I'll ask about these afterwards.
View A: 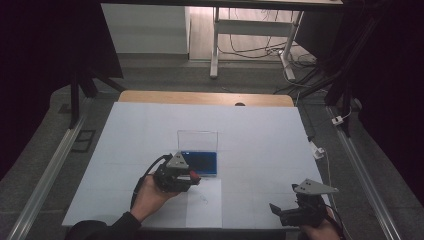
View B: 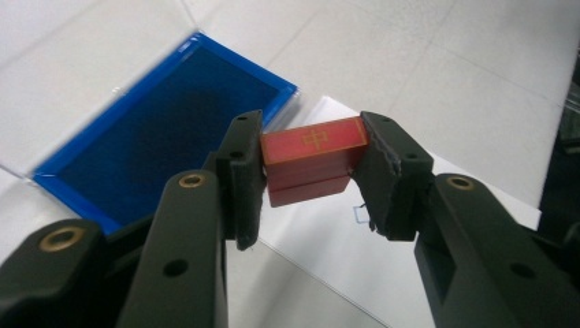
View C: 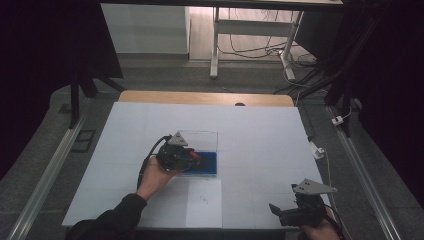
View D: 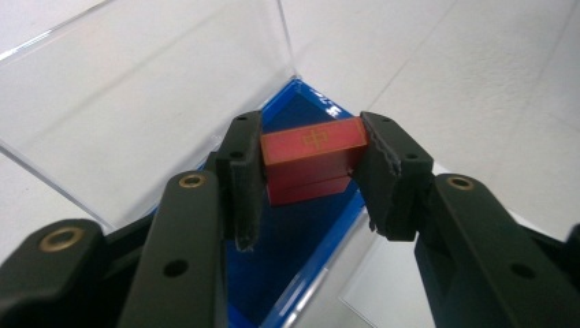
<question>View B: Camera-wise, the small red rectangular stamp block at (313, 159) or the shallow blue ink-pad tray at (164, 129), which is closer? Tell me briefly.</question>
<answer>It's the small red rectangular stamp block.</answer>
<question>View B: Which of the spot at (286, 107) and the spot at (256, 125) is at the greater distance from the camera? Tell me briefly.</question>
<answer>The more distant is the spot at (286, 107).</answer>
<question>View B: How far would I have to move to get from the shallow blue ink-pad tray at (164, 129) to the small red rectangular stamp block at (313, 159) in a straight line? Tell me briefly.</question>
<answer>Roughly 121 mm in a straight line.</answer>
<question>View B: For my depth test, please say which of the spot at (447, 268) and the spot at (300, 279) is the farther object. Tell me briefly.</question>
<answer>The spot at (300, 279) is further.</answer>
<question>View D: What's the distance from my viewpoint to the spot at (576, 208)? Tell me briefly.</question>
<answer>Close to 186 mm.</answer>
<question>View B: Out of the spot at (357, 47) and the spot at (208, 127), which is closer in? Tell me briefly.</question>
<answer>Looks like the spot at (208, 127).</answer>
